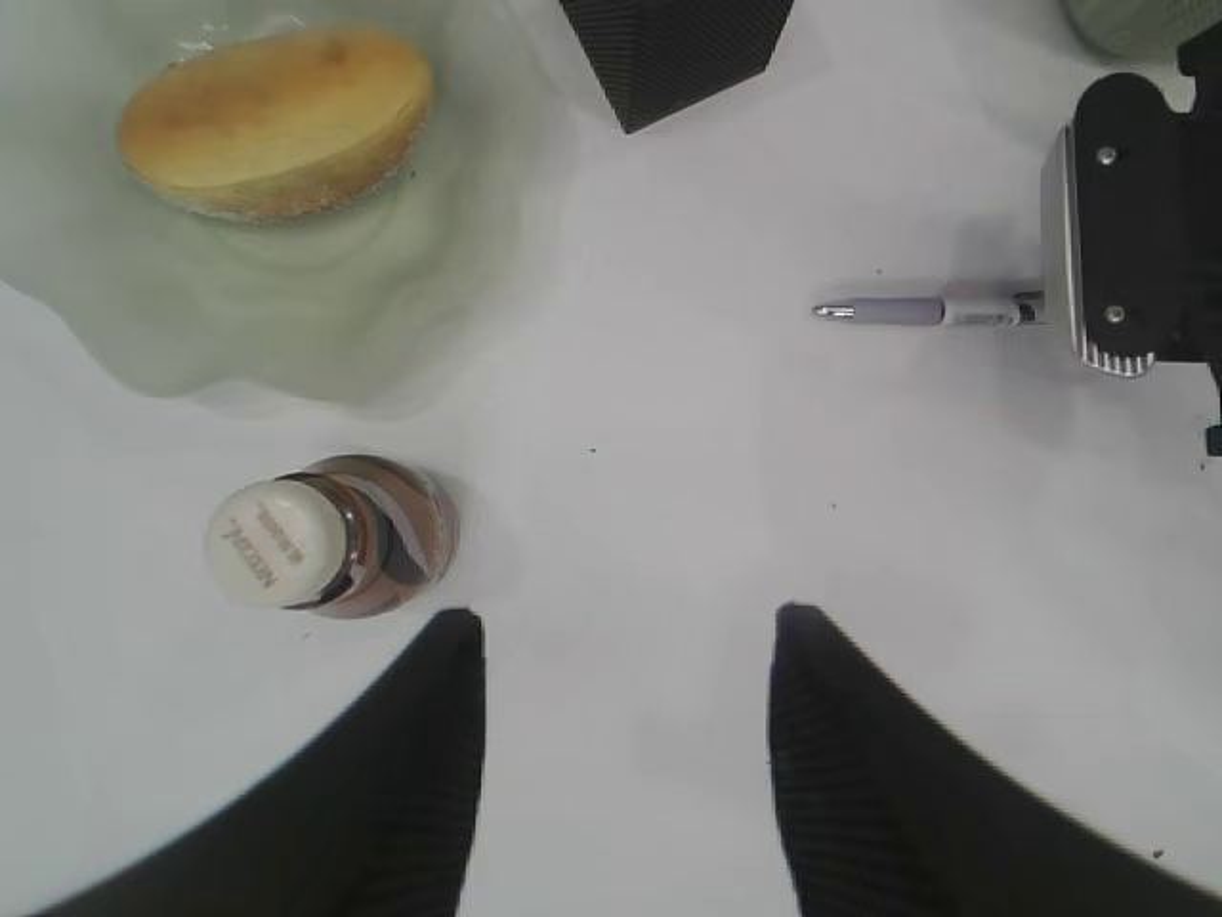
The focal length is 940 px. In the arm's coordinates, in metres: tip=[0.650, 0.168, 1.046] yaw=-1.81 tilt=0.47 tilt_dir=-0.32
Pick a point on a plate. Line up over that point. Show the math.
Plate: pixel (289, 287)
Going straight down, the gripper lands at: (588, 567)
Gap right in the image ~ -0.129 m
Gap up in the image ~ 0.118 m
Image right, in the arm's axes = (cos(yaw), sin(yaw)) = (cos(-1.81), sin(-1.81)) = (-0.237, -0.972)
Image up, in the arm's axes = (-sin(yaw), cos(yaw)) = (0.972, -0.237)
Move = gap right * image right + gap up * image up = -0.129 * (-0.237, -0.972) + 0.118 * (0.972, -0.237) = (0.145, 0.097) m
Target = tip + move = (0.650, 0.168) + (0.145, 0.097) = (0.795, 0.265) m
Length of the move = sqrt(0.145**2 + 0.097**2) = 0.174 m
Lined up to begin with (within 0.02 m)? 0.174 >= 0.02, so no
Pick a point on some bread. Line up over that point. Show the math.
Bread: pixel (277, 119)
Going straight down, the gripper lands at: (588, 567)
Gap right in the image ~ -0.117 m
Gap up in the image ~ 0.165 m
Image right, in the arm's axes = (cos(yaw), sin(yaw)) = (cos(-1.81), sin(-1.81)) = (-0.237, -0.972)
Image up, in the arm's axes = (-sin(yaw), cos(yaw)) = (0.972, -0.237)
Move = gap right * image right + gap up * image up = -0.117 * (-0.237, -0.972) + 0.165 * (0.972, -0.237) = (0.188, 0.075) m
Target = tip + move = (0.650, 0.168) + (0.188, 0.075) = (0.838, 0.243) m
Length of the move = sqrt(0.188**2 + 0.075**2) = 0.202 m
Lined up to begin with (within 0.02 m)? 0.202 >= 0.02, so no
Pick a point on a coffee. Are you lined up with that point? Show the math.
Coffee: pixel (327, 541)
Going straight down, the gripper lands at: (588, 567)
Gap right in the image ~ -0.071 m
Gap up in the image ~ 0.014 m
Image right, in the arm's axes = (cos(yaw), sin(yaw)) = (cos(-1.81), sin(-1.81)) = (-0.237, -0.972)
Image up, in the arm's axes = (-sin(yaw), cos(yaw)) = (0.972, -0.237)
Move = gap right * image right + gap up * image up = -0.071 * (-0.237, -0.972) + 0.014 * (0.972, -0.237) = (0.030, 0.066) m
Target = tip + move = (0.650, 0.168) + (0.030, 0.066) = (0.680, 0.234) m
Length of the move = sqrt(0.030**2 + 0.066**2) = 0.072 m
Lined up (within 0.02 m)? 0.072 >= 0.02, so no
